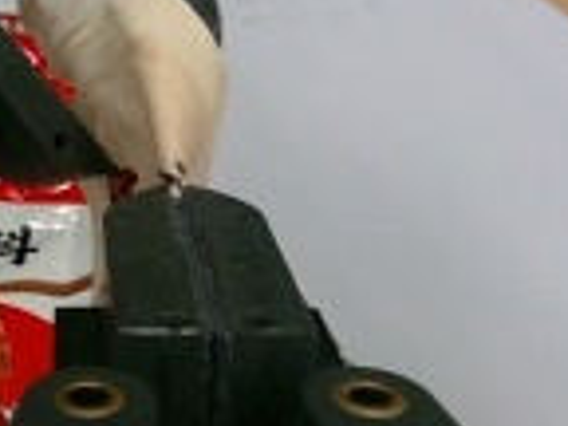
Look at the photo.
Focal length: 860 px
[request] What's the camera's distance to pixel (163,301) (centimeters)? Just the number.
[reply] 8.1
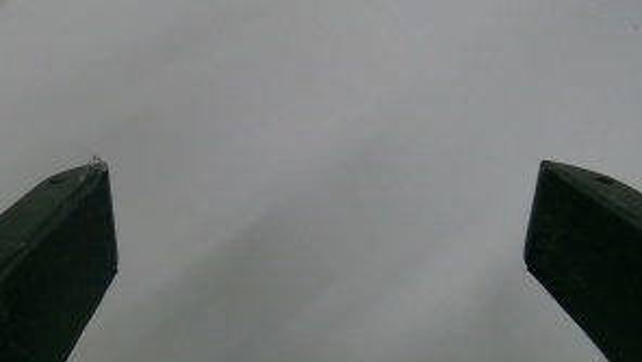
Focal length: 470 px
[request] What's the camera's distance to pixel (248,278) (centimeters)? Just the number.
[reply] 14.0
